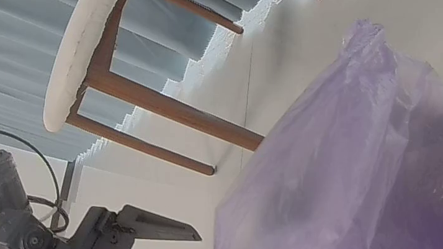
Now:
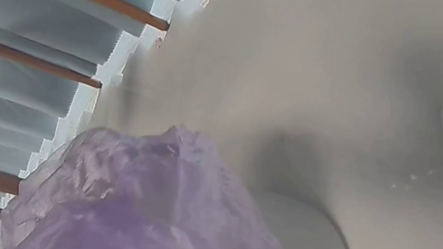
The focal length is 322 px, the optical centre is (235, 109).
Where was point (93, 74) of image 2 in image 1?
[238, 20]
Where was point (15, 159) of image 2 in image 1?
hidden
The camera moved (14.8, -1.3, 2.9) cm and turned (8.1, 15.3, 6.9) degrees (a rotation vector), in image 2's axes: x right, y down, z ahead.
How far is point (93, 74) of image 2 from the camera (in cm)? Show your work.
In image 1: (238, 20)
Lens distortion: too large to triangulate
Depth ~ 89.4 cm
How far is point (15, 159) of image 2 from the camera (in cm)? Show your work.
In image 1: hidden, so can't triangulate
Depth ~ 121.8 cm
